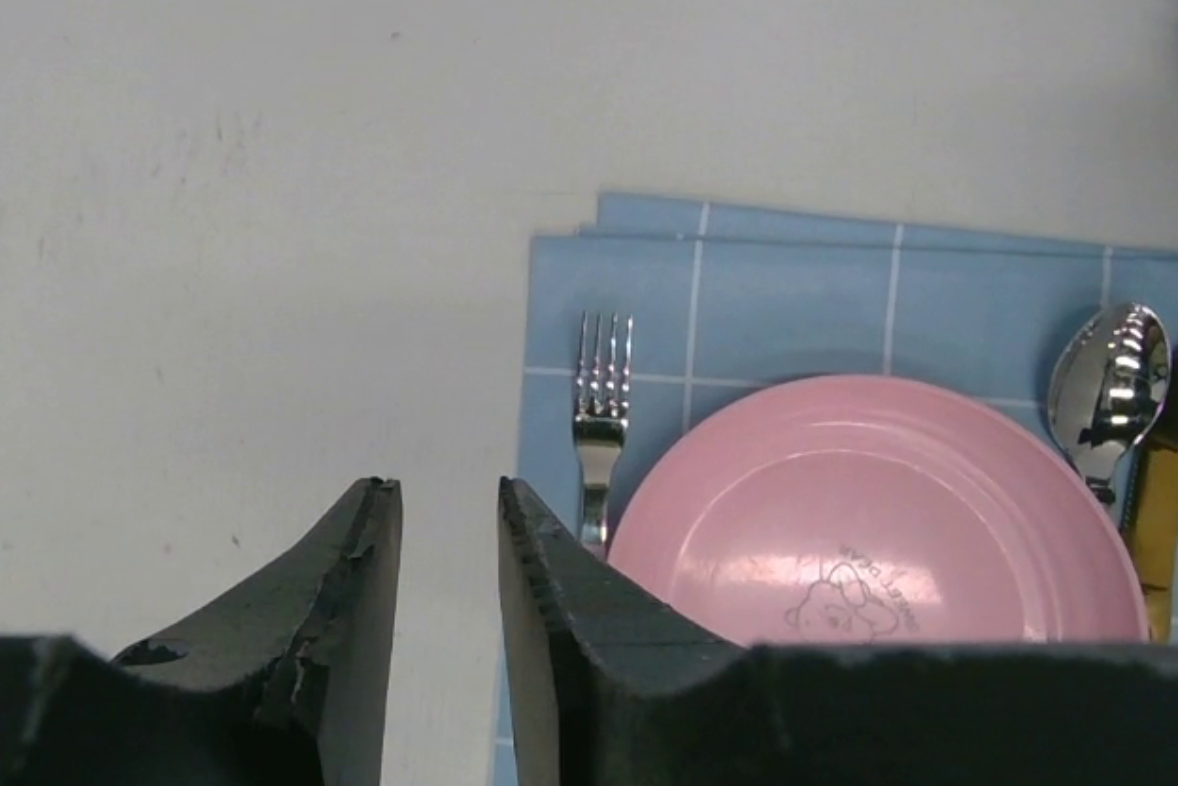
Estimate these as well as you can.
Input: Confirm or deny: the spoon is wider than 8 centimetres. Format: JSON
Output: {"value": false}
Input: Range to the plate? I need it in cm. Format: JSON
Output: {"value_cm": 34.5}
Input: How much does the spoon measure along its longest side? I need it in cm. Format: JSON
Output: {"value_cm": 6.9}
